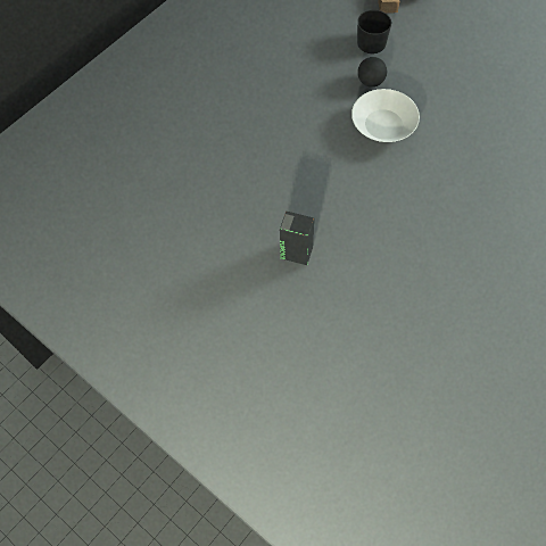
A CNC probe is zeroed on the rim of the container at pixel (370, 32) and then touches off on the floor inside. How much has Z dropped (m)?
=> 0.04
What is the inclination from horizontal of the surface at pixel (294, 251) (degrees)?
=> 90
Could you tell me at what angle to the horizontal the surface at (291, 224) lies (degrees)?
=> 1
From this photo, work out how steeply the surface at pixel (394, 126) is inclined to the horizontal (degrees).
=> 0
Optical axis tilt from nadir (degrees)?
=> 27
